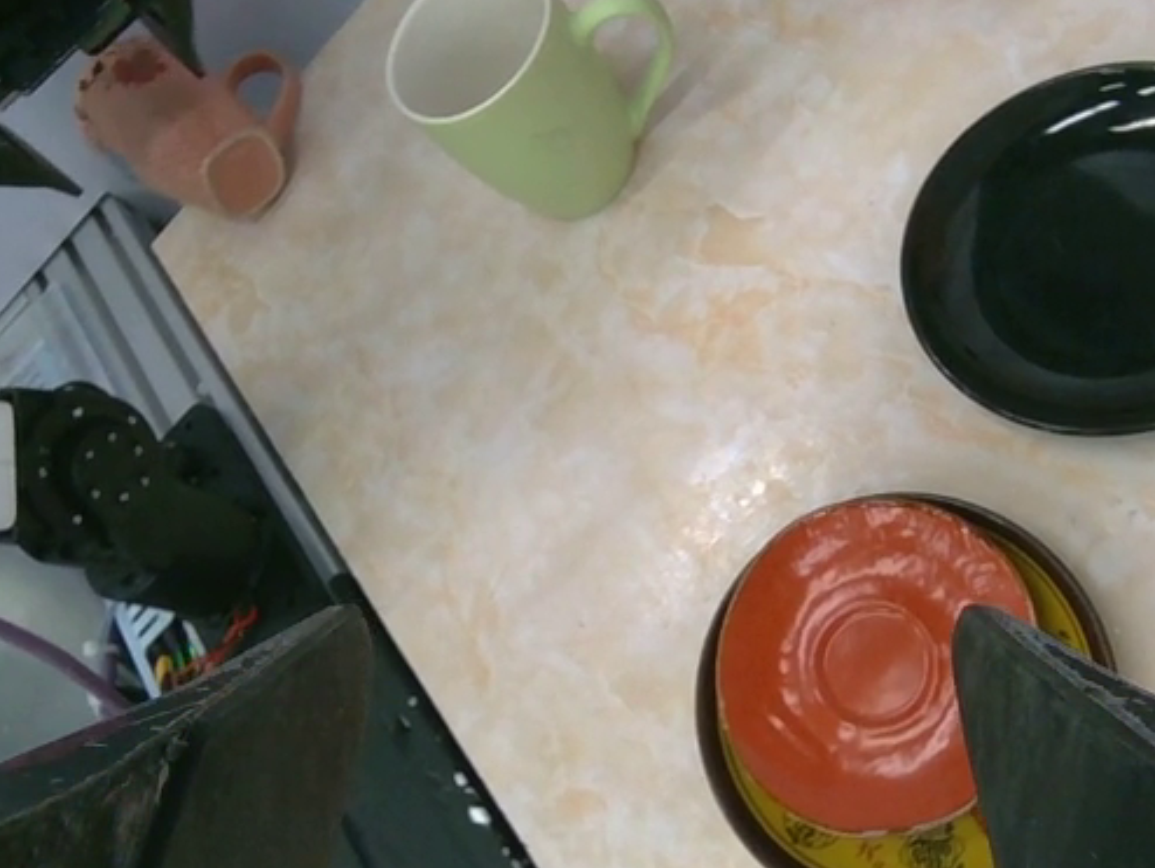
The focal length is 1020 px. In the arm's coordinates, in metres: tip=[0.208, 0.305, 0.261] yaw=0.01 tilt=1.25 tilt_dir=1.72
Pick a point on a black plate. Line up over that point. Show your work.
Black plate: pixel (1097, 251)
Going straight down, the gripper lands at: (931, 757)
Gap right in the image ≈ 0.078 m
Gap up in the image ≈ 0.183 m
Image right, in the arm's axes = (cos(yaw), sin(yaw)) = (cos(0.01), sin(0.01)) = (1.000, 0.010)
Image up, in the arm's axes = (-sin(yaw), cos(yaw)) = (-0.010, 1.000)
Move = gap right * image right + gap up * image up = 0.078 * (1.000, 0.010) + 0.183 * (-0.010, 1.000) = (0.076, 0.184) m
New position = tip + move = (0.208, 0.305) + (0.076, 0.184) = (0.284, 0.489) m
Distance to move = sqrt(0.076^2 + 0.184^2) = 0.199 m
Lined up before the move (within 0.02 m)? 0.199 >= 0.02, so no
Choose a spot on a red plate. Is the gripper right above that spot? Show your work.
Red plate: pixel (835, 684)
Going straight down, the gripper lands at: (931, 757)
Gap right in the image ≈ -0.033 m
Gap up in the image ≈ 0.027 m
Image right, in the arm's axes = (cos(yaw), sin(yaw)) = (cos(0.01), sin(0.01)) = (1.000, 0.010)
Image up, in the arm's axes = (-sin(yaw), cos(yaw)) = (-0.010, 1.000)
Move = gap right * image right + gap up * image up = -0.033 * (1.000, 0.010) + 0.027 * (-0.010, 1.000) = (-0.033, 0.027) m
New position = tip + move = (0.208, 0.305) + (-0.033, 0.027) = (0.175, 0.332) m
Distance to move = sqrt((-0.033)^2 + 0.027^2) = 0.043 m
Lined up (within 0.02 m)? 0.043 >= 0.02, so no
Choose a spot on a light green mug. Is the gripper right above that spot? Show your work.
Light green mug: pixel (478, 36)
Going straight down, the gripper lands at: (931, 757)
Gap right in the image ≈ -0.159 m
Gap up in the image ≈ 0.307 m
Image right, in the arm's axes = (cos(yaw), sin(yaw)) = (cos(0.01), sin(0.01)) = (1.000, 0.010)
Image up, in the arm's axes = (-sin(yaw), cos(yaw)) = (-0.010, 1.000)
Move = gap right * image right + gap up * image up = -0.159 * (1.000, 0.010) + 0.307 * (-0.010, 1.000) = (-0.162, 0.305) m
New position = tip + move = (0.208, 0.305) + (-0.162, 0.305) = (0.046, 0.610) m
Distance to move = sqrt((-0.162)^2 + 0.305^2) = 0.345 m
Lined up (within 0.02 m)? 0.345 >= 0.02, so no
